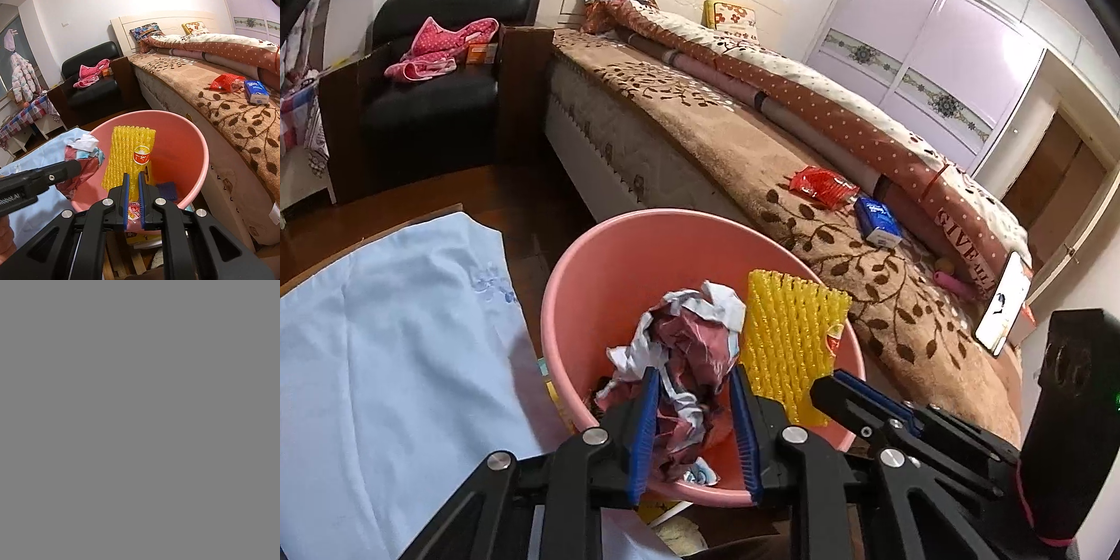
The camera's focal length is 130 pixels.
Q: In terms of distance to the camera, which is greater: the crumpled red-and-white wrapper at [83, 148] or point [203, 205]?
A) the crumpled red-and-white wrapper at [83, 148]
B) point [203, 205]
A: B)
Q: How far does point [47, 154] lie from the point of view of this shot?
A) 31 centimeters
B) 14 centimeters
C) 6 centimeters
D) 67 centimeters
A: A)
Q: Point [99, 106] or the pink bin at [204, 146]: which one is nearer the camera?
A) point [99, 106]
B) the pink bin at [204, 146]
A: B)
Q: Which one is closer to the lens, point [213, 66] or point [73, 41], in this image?
A) point [213, 66]
B) point [73, 41]
A: A)
Q: Let me check the distance from the crumpled red-and-white wrapper at [83, 148] to the pink bin at [204, 146].
A) 15 centimeters
B) 27 centimeters
C) 50 centimeters
A: A)
Q: Say whether point [106, 216] is located less than 10 centimeters from the camera that shot this.
A) Yes
B) No
A: A)
